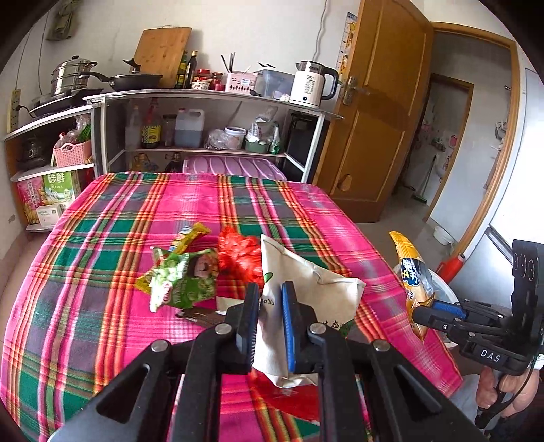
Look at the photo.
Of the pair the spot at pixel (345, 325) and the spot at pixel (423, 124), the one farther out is the spot at pixel (423, 124).
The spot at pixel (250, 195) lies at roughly 42.3 cm from the camera.
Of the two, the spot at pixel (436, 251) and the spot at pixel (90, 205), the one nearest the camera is the spot at pixel (90, 205).
